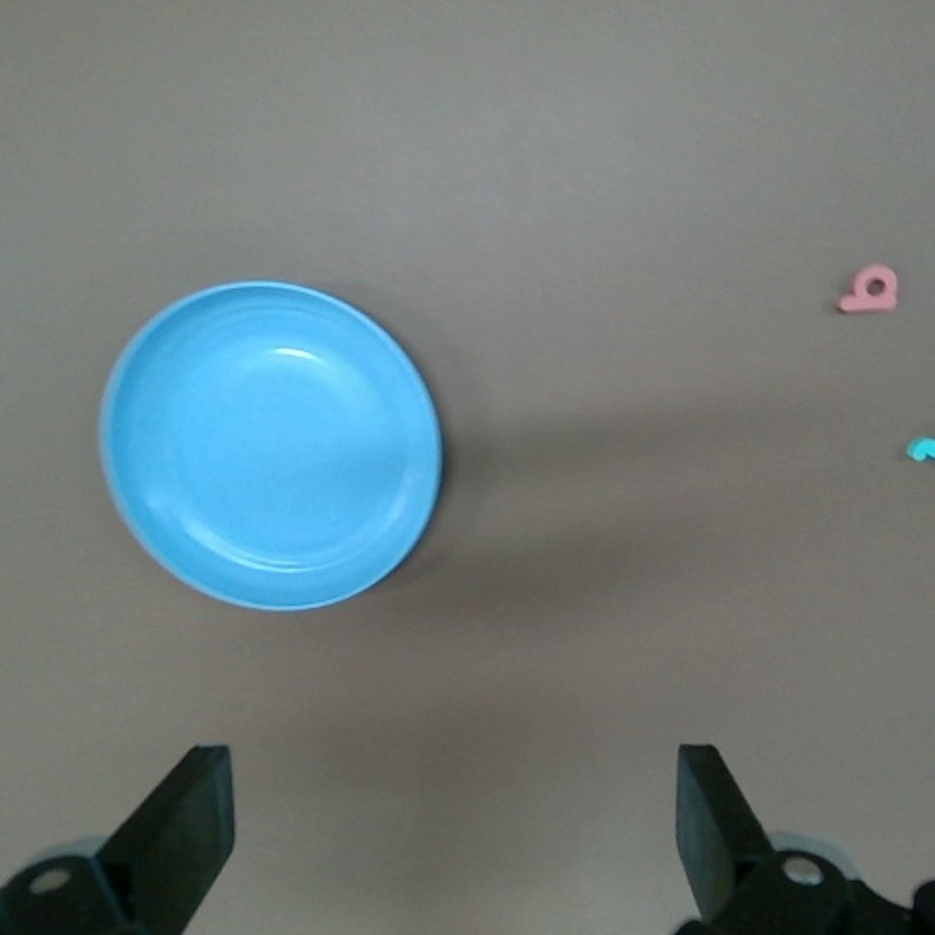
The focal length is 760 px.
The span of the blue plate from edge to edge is 19.8 cm.
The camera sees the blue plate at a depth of 45.9 cm.
